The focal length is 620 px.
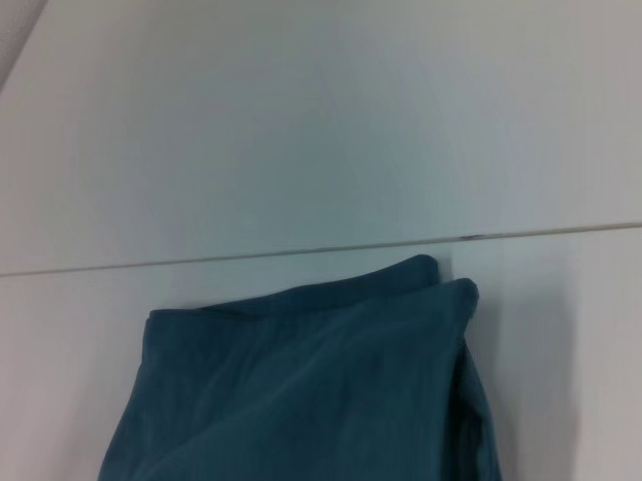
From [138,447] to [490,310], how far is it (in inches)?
10.20

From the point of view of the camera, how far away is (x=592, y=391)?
0.33m

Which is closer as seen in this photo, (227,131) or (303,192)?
(303,192)

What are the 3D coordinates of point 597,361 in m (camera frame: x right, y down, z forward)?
(0.146, 0.064, 0.333)

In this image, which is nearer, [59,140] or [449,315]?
[449,315]

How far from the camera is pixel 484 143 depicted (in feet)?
1.44

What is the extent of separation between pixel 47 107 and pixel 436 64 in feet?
1.75

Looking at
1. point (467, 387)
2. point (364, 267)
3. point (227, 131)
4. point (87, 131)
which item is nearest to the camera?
point (467, 387)

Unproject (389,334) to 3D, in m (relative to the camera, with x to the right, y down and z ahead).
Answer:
(0.040, 0.055, 0.365)

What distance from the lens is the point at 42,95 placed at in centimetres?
82.8

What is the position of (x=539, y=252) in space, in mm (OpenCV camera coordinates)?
(132, 8, 379)

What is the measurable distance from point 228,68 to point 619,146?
399mm

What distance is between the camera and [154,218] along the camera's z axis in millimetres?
582

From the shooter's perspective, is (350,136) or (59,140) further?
(59,140)

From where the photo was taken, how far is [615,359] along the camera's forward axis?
329mm

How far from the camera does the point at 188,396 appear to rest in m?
0.45

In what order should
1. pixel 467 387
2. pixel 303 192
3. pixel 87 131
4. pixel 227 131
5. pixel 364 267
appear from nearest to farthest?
pixel 467 387
pixel 364 267
pixel 303 192
pixel 227 131
pixel 87 131

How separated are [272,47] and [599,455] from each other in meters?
0.47

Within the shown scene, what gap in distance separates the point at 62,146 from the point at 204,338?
15.29 inches

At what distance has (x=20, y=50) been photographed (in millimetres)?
950

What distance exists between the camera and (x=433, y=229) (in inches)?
16.74

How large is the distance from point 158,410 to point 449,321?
22.9 centimetres

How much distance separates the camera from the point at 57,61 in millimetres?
858
